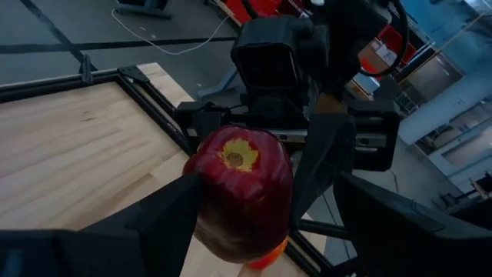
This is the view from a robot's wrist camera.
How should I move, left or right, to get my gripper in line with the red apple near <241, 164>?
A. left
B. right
A.
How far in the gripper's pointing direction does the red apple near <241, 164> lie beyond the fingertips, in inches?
0.2 inches.
